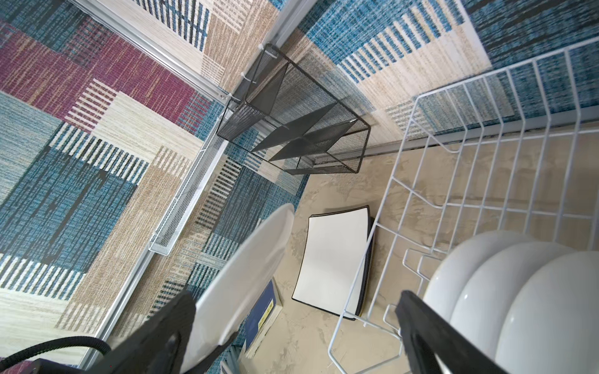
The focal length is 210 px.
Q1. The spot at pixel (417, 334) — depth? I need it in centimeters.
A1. 8.0 centimeters.

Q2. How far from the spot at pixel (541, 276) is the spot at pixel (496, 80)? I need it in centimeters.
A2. 31.6 centimeters.

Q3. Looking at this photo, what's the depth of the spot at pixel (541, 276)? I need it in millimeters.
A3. 155 millimeters.

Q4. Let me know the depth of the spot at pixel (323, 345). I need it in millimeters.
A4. 466 millimeters.

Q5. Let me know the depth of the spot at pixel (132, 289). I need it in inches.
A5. 24.1 inches.

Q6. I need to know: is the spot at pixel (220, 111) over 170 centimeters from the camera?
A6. No.

